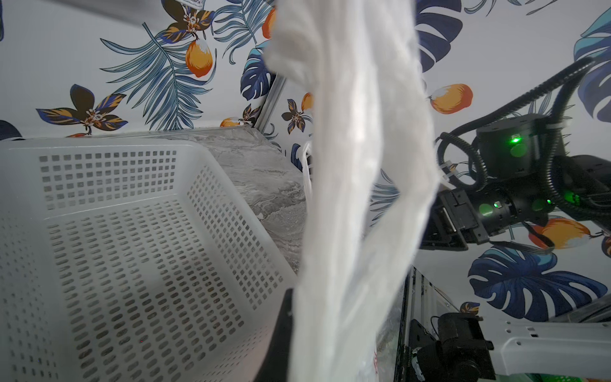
the point at (211, 227) depth estimate ... 39.1 centimetres.
farther-by the point at (490, 290) vs the point at (405, 319) ... 10.3 centimetres.
farthest of the point at (144, 269) and the point at (523, 87) ... The point at (523, 87).
the point at (179, 341) vs the point at (428, 74) nearer ... The point at (179, 341).
